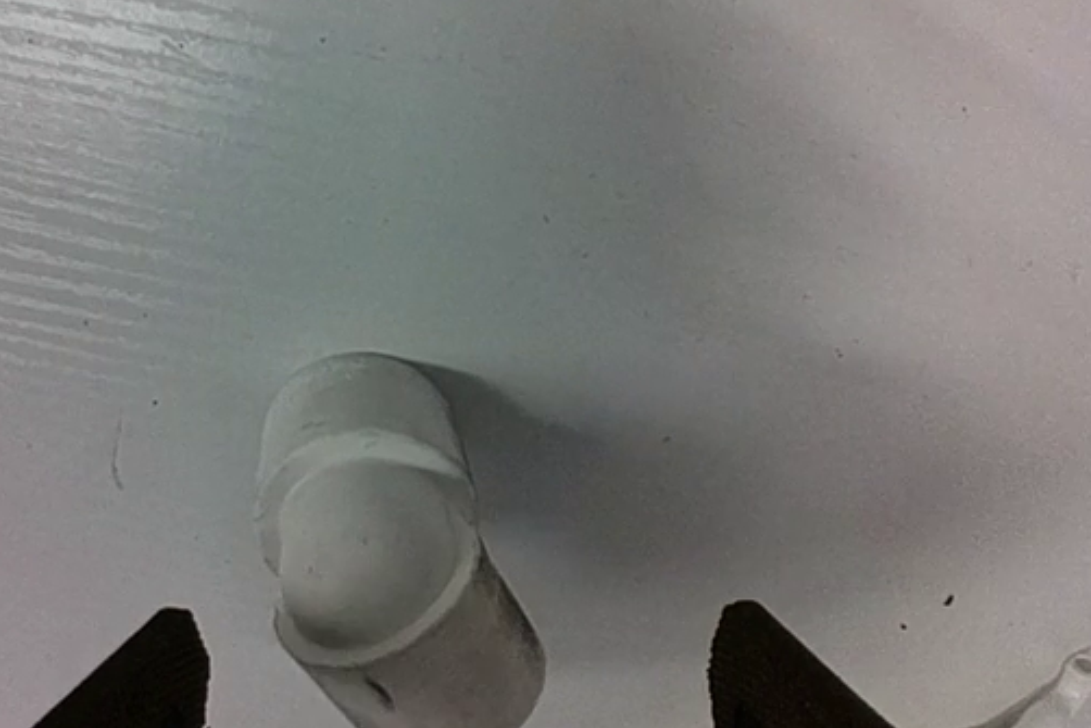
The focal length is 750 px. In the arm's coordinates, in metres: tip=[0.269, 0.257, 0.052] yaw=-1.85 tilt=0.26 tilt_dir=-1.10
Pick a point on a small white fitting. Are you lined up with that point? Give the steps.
Small white fitting: pixel (400, 616)
Going straight down, the gripper lands at: (475, 639)
Offset right in the image ≈ -0.010 m
Offset up in the image ≈ 0.005 m
Image right, in the arm's axes = (cos(yaw), sin(yaw)) = (cos(-1.85), sin(-1.85)) = (-0.276, -0.961)
Image up, in the arm's axes = (-sin(yaw), cos(yaw)) = (0.961, -0.276)
Move = offset right · image right + offset up · image up = -0.010 · (-0.276, -0.961) + 0.005 · (0.961, -0.276) = (0.008, 0.008) m
Target = tip + move = (0.269, 0.257) + (0.008, 0.008) = (0.277, 0.265) m
Length of the move = √(0.008² + 0.008²) = 0.011 m
Lined up (within 0.02 m)? 0.011 < 0.02, so yes
